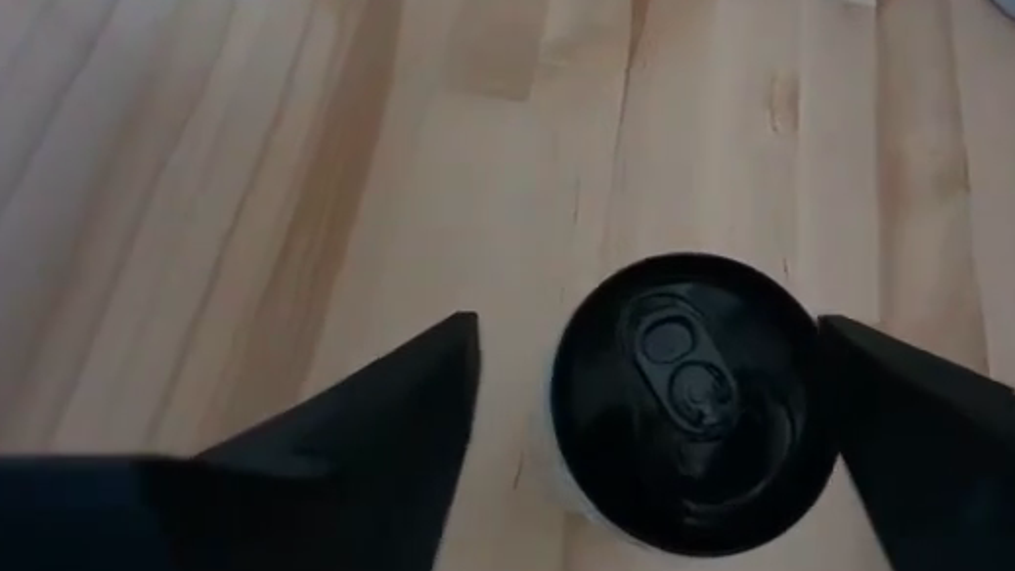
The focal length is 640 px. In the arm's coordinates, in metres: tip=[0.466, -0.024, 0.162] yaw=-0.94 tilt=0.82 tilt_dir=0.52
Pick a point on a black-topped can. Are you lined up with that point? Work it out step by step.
Black-topped can: pixel (695, 394)
Where the gripper would land if lowered vertically: (650, 365)
Offset right in the image ≈ 0.008 m
Offset up in the image ≈ -0.005 m
Image right, in the arm's axes = (cos(yaw), sin(yaw)) = (cos(-0.94), sin(-0.94)) = (0.590, -0.808)
Image up, in the arm's axes = (-sin(yaw), cos(yaw)) = (0.808, 0.590)
Move = offset right * image right + offset up * image up = 0.008 * (0.590, -0.808) + (-0.005) * (0.808, 0.590) = (0.001, -0.009) m
Target = tip + move = (0.466, -0.024) + (0.001, -0.009) = (0.467, -0.033) m
Length of the move = sqrt(0.001^2 + (-0.009)^2) = 0.009 m
Lined up (within 0.02 m)? 0.009 < 0.02, so yes
